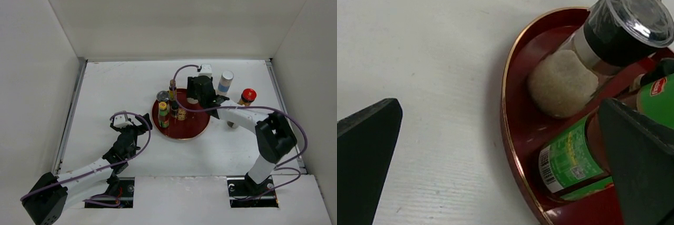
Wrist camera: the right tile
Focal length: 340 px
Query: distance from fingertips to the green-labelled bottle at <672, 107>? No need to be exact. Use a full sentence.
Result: The distance from the fingertips to the green-labelled bottle at <672, 107> is 10 cm.
